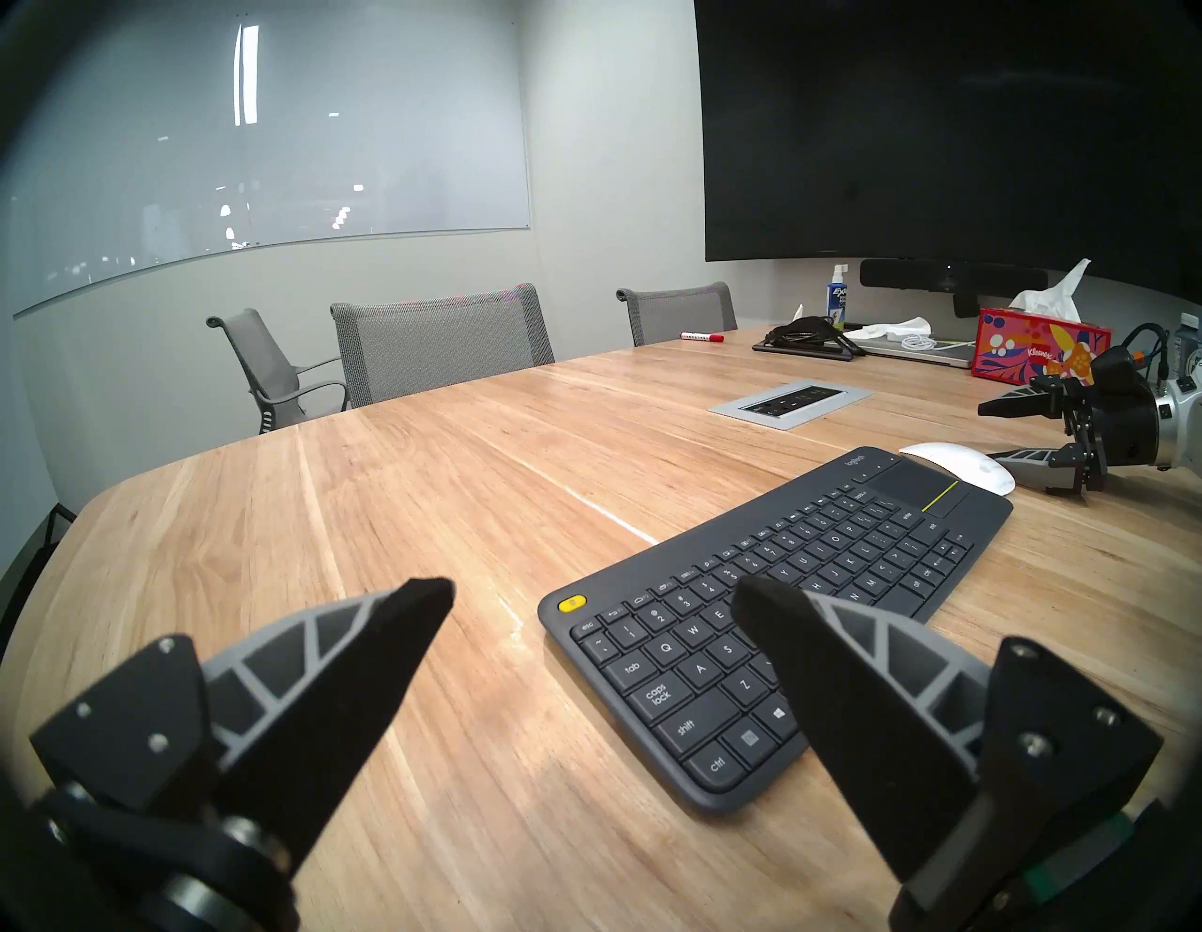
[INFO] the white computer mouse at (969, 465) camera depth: 0.365 m.
